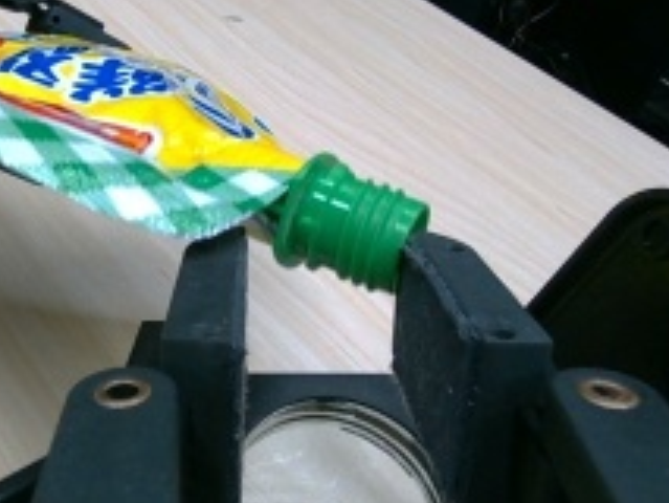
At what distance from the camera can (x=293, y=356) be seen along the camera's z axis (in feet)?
0.979

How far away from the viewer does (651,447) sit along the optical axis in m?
0.065

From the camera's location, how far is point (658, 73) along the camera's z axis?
1703mm

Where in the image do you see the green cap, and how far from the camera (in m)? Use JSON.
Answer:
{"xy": [347, 218], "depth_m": 0.102}

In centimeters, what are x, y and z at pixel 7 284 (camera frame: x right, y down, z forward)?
(-14.0, 1.4, 28.0)

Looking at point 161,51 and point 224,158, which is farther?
point 161,51

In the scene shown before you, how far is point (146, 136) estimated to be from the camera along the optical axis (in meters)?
0.125

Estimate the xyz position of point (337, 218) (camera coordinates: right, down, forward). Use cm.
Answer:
(0.0, -0.5, 10.3)

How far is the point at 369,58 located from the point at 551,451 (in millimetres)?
488

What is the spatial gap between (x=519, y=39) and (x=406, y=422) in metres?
1.873

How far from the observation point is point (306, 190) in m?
0.104

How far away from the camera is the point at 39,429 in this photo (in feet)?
0.787

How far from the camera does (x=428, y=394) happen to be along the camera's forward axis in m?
0.090

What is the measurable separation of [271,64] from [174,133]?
0.370m

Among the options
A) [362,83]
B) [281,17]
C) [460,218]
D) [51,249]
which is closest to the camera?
[51,249]

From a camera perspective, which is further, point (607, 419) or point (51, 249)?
point (51, 249)

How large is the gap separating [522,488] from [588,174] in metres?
0.445

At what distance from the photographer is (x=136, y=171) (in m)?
0.115
